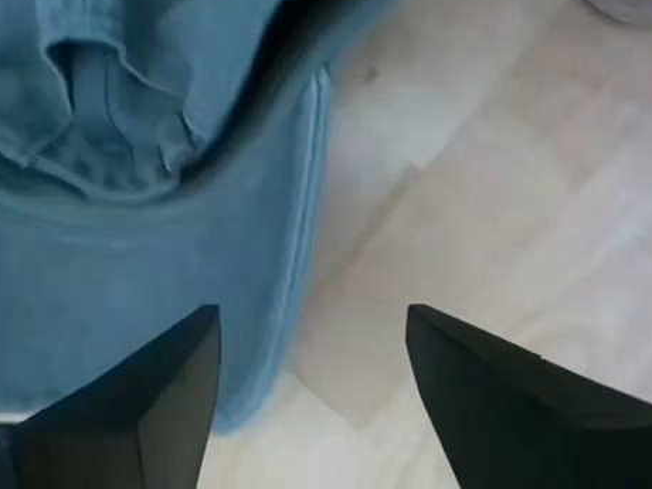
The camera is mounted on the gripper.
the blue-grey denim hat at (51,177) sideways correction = 8.5 cm left
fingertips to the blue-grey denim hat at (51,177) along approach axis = 6.0 cm
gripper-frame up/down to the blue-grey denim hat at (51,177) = 2.1 cm up
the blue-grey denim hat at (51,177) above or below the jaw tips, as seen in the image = above
